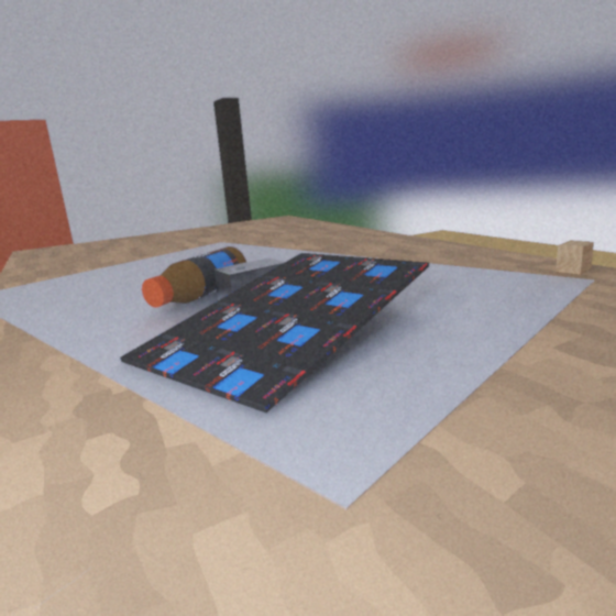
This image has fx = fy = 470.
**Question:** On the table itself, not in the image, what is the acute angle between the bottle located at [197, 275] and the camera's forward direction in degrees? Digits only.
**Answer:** 30

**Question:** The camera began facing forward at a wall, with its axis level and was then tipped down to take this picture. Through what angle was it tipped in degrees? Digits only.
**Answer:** 18

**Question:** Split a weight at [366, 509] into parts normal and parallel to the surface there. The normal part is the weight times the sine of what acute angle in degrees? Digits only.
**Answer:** 90

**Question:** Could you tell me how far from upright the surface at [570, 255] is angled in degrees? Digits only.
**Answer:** 0

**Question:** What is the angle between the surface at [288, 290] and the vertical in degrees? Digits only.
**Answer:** 81

